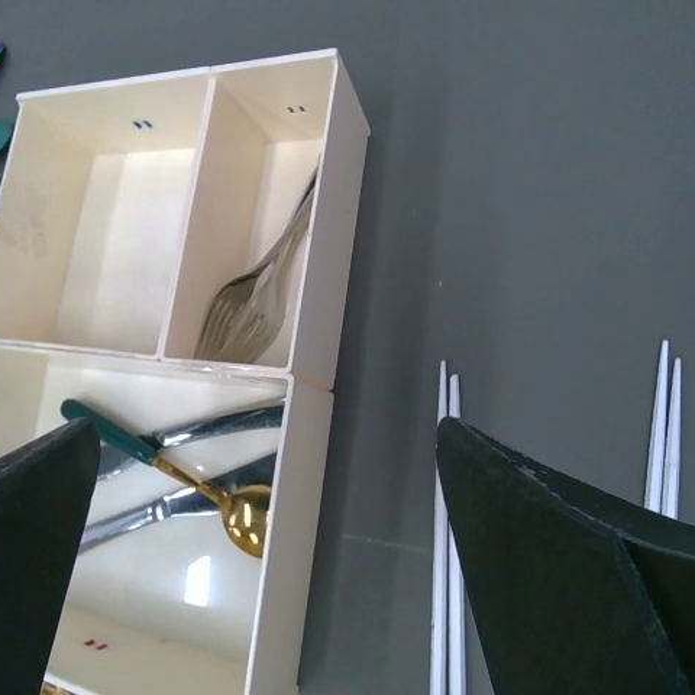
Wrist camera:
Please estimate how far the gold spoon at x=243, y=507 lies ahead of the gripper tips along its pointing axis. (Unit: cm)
Around 6.0 cm
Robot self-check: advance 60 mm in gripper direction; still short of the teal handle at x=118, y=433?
Yes
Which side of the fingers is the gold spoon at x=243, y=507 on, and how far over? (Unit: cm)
1.7 cm left
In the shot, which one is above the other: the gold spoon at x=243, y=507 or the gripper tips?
The gripper tips
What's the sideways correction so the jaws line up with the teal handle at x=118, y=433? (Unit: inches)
3.9 in left
